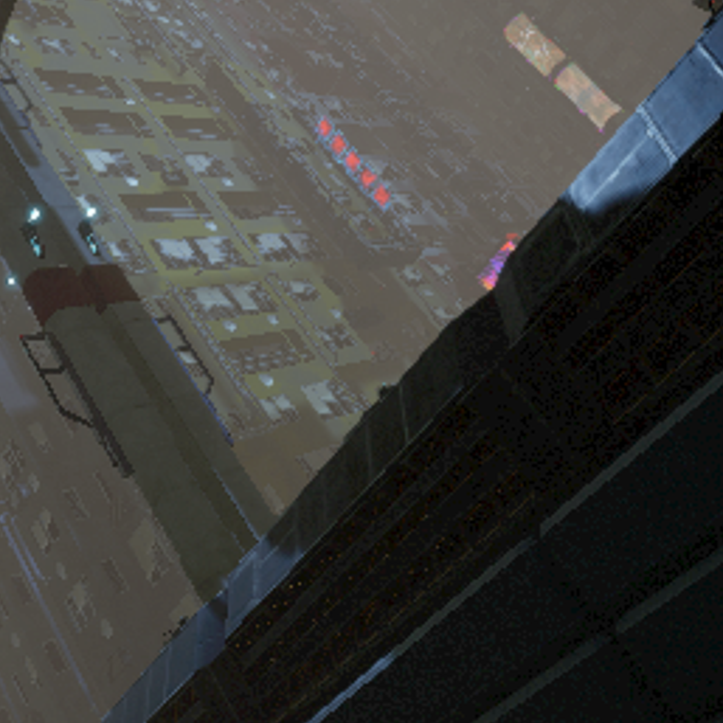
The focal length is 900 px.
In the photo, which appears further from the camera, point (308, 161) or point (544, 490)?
point (308, 161)

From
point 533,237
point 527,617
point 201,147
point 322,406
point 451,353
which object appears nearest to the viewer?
point 527,617

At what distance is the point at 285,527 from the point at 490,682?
357cm

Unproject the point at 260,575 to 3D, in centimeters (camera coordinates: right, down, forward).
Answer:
(-126, 259, 1115)

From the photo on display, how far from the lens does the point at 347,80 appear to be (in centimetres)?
6546

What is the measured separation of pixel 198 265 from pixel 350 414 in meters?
9.62

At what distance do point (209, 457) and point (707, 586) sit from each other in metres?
11.6

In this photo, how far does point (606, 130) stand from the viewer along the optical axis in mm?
65611

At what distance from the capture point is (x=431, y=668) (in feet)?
28.3

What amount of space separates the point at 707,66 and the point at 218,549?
1157 centimetres

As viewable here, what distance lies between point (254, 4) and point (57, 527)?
45.8 m

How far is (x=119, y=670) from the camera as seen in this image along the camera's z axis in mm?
29614

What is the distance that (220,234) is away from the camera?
4250cm

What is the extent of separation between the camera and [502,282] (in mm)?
8861

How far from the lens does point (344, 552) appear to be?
388 inches

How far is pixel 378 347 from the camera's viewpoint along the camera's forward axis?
48.1 metres

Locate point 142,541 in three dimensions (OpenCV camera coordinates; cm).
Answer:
(-764, 614, 3123)

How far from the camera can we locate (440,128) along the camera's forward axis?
2418 inches

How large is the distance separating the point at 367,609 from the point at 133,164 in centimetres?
3645

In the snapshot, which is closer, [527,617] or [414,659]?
[527,617]

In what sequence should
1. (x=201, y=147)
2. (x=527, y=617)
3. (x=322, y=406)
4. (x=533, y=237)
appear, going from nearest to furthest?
(x=527, y=617), (x=533, y=237), (x=322, y=406), (x=201, y=147)

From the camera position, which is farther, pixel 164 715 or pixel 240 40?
pixel 240 40

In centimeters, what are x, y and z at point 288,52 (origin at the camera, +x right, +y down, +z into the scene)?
(-530, -2231, 6321)
